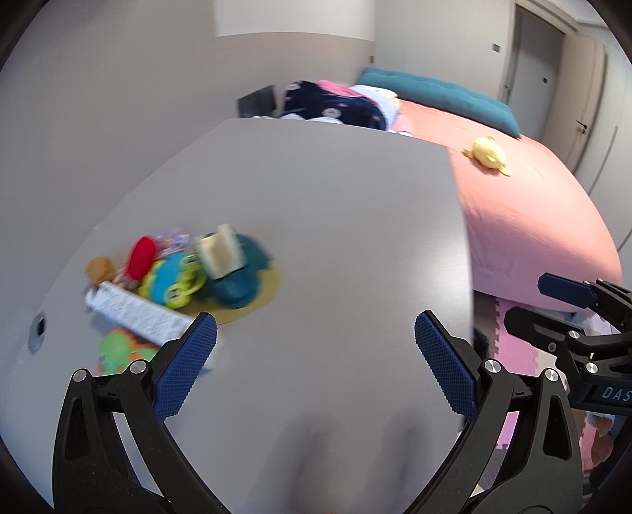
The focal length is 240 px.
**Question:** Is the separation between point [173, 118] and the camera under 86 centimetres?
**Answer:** Yep.

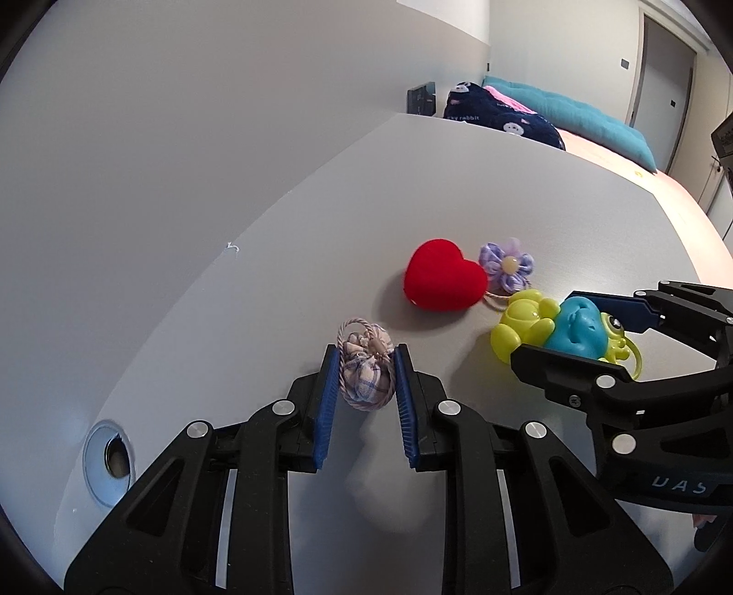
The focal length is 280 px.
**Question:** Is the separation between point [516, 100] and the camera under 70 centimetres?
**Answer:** Nope.

